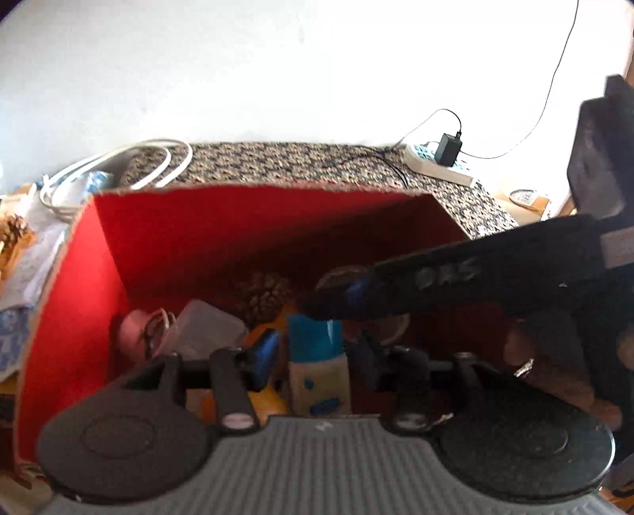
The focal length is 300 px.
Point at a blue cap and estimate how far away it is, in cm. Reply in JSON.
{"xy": [317, 357], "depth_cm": 18.6}
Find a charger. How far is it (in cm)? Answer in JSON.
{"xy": [440, 163], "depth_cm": 56.8}
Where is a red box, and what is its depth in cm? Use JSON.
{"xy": [246, 234], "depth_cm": 23.2}
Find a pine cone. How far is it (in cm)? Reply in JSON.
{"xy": [266, 295], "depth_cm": 23.7}
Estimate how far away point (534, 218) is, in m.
0.633
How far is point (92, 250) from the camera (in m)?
0.161
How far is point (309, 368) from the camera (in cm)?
18.3
